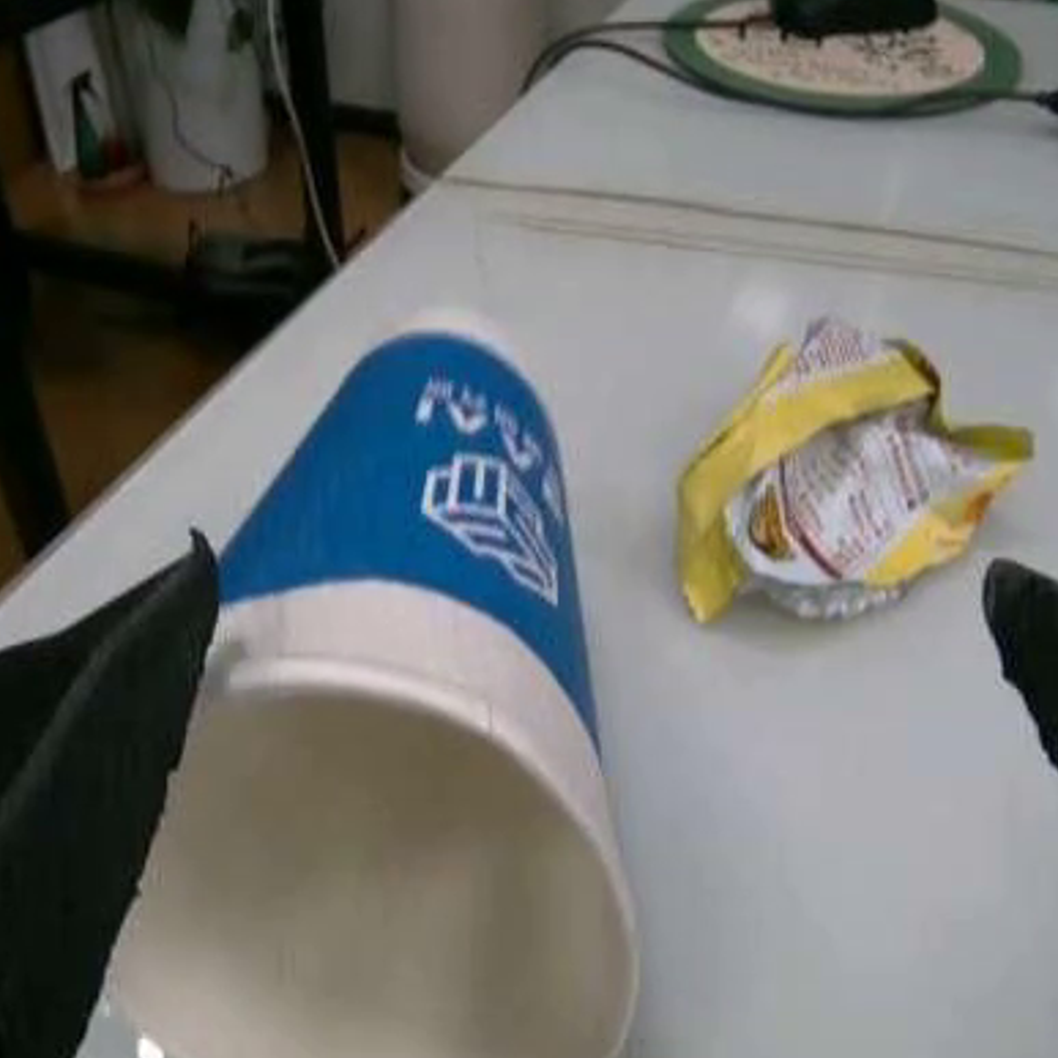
The real width of the yellow wrapper is roughly 6.5 centimeters.
